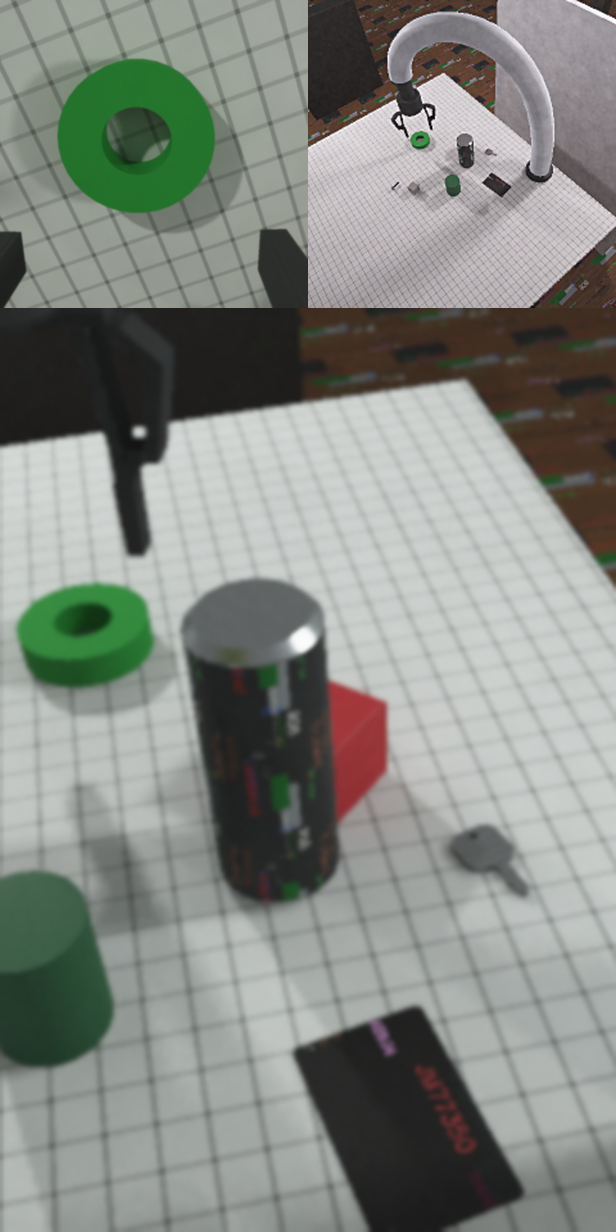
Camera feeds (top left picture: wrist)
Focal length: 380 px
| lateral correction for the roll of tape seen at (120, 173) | left |
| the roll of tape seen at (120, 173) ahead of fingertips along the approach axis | 57 millimetres |
